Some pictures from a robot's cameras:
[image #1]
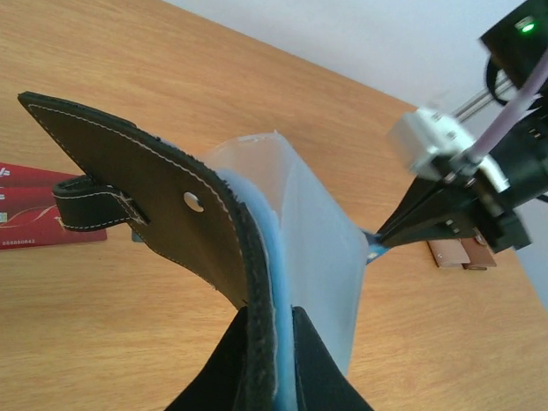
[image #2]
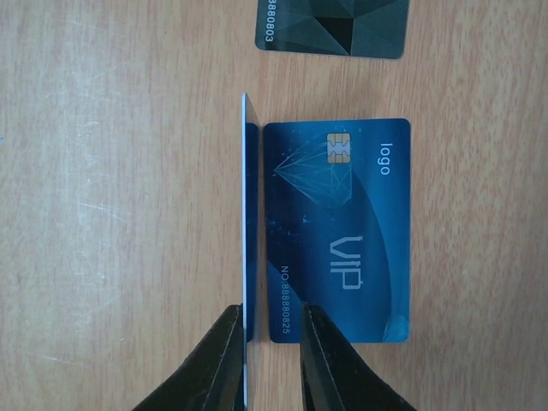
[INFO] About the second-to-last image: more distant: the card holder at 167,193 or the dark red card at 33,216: the dark red card
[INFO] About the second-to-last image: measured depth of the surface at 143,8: 47.7 cm
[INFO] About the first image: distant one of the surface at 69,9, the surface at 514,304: the surface at 514,304
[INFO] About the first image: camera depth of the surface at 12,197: 27.2 cm
